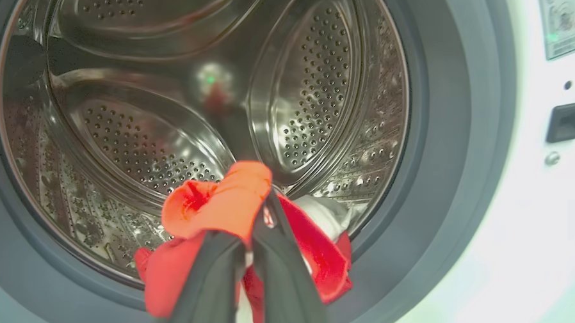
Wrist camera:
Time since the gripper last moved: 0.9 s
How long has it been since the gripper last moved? 0.9 s
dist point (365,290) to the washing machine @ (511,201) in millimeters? Roughly 110 mm.
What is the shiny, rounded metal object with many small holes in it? A washing machine drum
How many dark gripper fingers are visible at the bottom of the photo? There are two dark gripper fingers.
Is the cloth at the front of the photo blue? No
